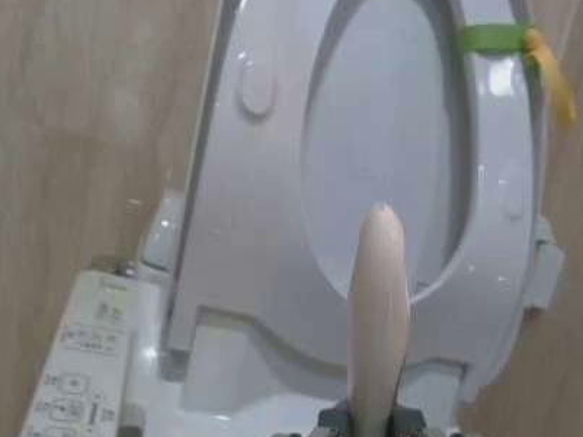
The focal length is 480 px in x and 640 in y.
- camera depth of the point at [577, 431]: 73.0cm
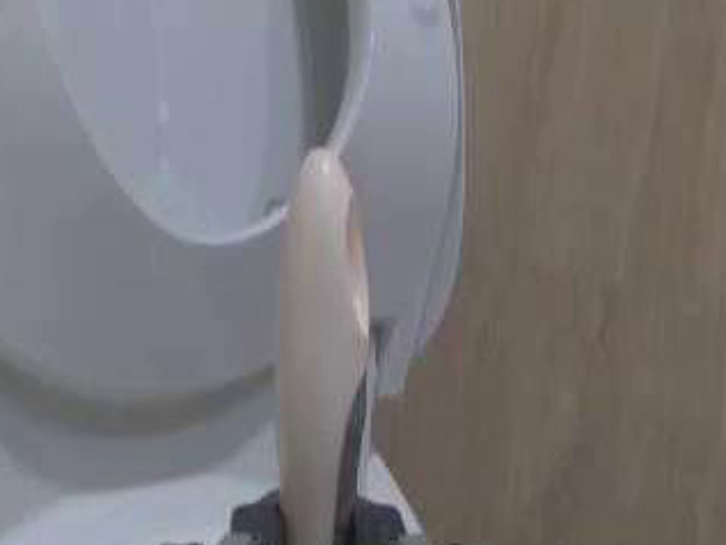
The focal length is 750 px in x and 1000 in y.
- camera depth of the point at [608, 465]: 74.4cm
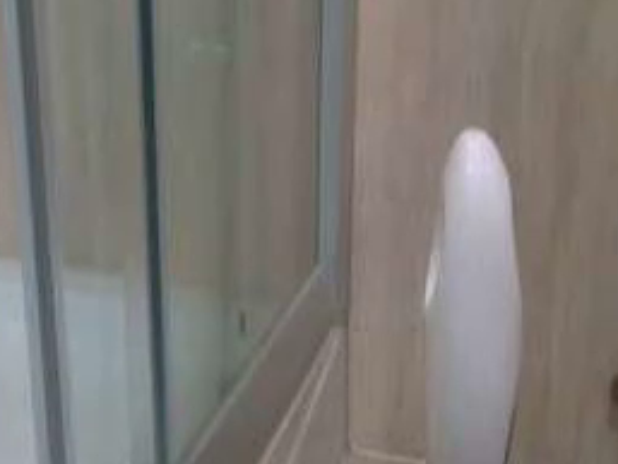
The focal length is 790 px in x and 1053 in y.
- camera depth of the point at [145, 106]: 52.6cm
